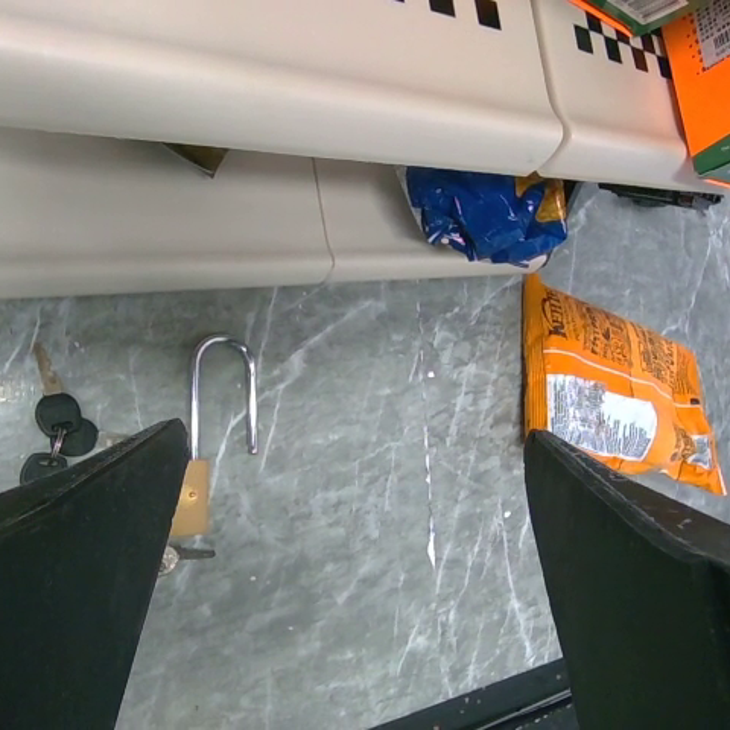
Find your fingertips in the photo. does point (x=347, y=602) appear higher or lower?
Lower.

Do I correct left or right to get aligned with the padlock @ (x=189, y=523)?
Left.

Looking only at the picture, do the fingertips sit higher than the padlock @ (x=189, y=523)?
Yes.

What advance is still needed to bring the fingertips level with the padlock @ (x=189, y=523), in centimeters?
7.2 centimeters.

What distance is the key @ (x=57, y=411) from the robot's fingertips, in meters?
0.249 meters.

